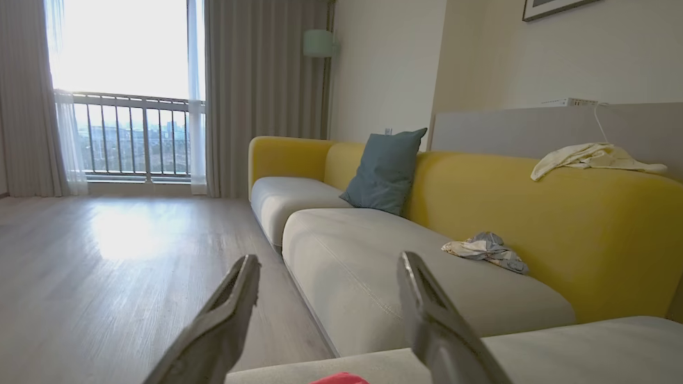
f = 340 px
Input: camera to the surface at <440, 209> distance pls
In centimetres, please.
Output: 143.3 centimetres
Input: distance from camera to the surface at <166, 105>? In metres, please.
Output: 3.394 metres
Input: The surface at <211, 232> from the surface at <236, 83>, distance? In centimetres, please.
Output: 182.5 centimetres
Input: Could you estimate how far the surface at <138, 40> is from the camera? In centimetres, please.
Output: 318.5 centimetres
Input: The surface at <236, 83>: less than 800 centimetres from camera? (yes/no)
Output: yes
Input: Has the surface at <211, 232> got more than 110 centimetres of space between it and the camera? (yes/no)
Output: yes
